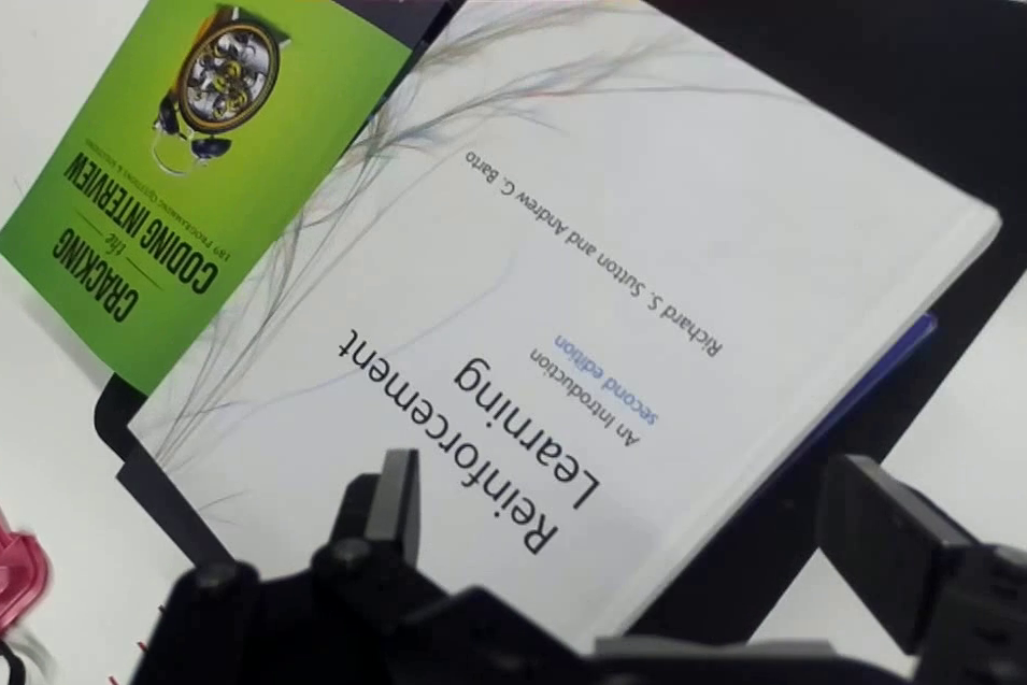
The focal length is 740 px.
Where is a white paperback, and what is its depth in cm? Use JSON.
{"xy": [610, 256], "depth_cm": 23.6}
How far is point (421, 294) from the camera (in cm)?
25.7
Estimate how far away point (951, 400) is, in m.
0.307
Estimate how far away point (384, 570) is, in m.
0.111
